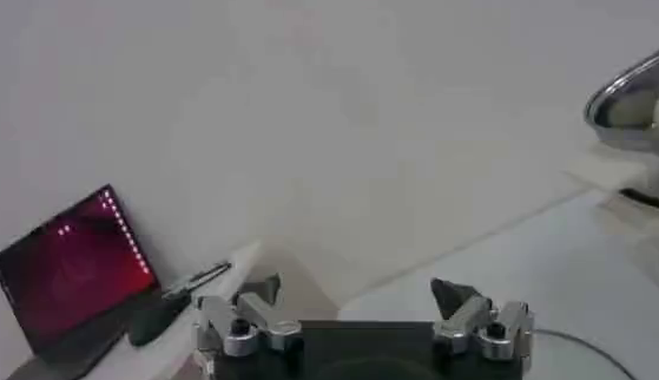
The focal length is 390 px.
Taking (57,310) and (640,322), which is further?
(57,310)

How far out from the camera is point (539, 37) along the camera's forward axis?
24.12 inches

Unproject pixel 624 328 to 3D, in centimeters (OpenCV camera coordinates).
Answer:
(31.8, 14.9, 40.9)

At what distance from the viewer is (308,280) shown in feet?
2.673

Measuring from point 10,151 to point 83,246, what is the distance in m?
0.243

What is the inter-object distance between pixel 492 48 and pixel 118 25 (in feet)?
2.151

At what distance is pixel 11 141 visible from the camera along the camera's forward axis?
802 millimetres

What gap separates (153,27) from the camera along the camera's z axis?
0.697m

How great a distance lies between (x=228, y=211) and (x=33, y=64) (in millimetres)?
461

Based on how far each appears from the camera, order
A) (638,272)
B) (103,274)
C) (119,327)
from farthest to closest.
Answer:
1. (103,274)
2. (119,327)
3. (638,272)

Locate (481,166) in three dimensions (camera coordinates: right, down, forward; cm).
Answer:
(27.4, -4.1, 69.2)

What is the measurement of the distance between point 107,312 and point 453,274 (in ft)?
2.310

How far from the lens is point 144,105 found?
2.437 ft

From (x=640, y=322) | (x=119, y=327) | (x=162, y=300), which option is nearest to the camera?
(x=640, y=322)

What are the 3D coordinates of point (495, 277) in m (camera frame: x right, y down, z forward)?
(0.262, 0.138, 0.606)

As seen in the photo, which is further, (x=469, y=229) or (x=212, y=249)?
(x=212, y=249)

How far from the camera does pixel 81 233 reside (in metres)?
0.817

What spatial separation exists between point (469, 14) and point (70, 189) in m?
0.839

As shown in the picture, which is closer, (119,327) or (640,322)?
(640,322)

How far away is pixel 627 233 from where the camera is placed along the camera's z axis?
344 millimetres

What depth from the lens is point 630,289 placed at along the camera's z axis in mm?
448

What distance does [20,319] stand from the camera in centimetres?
87.1

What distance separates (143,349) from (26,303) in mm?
512
